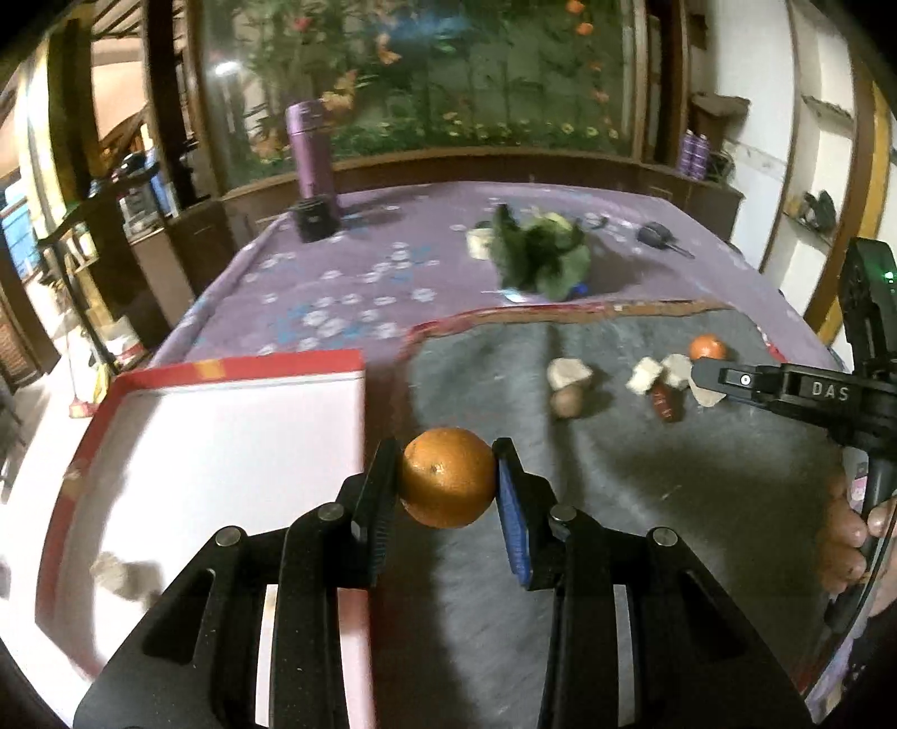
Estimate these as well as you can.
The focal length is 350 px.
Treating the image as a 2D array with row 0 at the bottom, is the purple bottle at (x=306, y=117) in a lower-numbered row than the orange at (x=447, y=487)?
No
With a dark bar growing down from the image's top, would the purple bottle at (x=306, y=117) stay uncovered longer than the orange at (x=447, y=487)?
No
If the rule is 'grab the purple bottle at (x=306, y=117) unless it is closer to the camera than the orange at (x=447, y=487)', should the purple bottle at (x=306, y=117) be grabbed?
Yes
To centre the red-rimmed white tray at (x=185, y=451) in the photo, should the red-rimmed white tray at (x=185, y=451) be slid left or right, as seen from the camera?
Right
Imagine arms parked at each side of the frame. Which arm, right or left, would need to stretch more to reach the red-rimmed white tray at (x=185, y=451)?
Right
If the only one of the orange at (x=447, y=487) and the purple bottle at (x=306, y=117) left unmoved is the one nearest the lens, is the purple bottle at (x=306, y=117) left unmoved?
No
